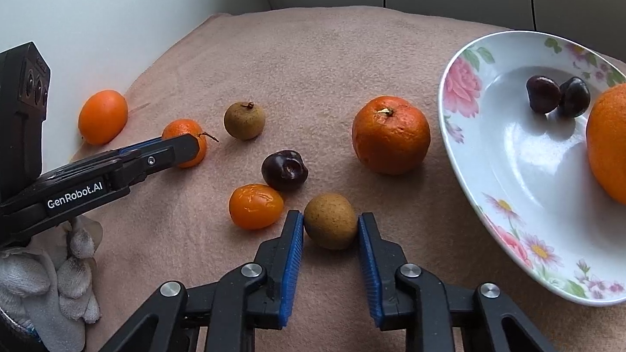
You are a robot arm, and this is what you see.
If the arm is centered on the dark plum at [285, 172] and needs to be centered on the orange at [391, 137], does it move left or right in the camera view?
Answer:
right
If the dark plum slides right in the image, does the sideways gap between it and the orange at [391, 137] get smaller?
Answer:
yes
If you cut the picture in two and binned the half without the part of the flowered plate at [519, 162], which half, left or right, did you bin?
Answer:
left
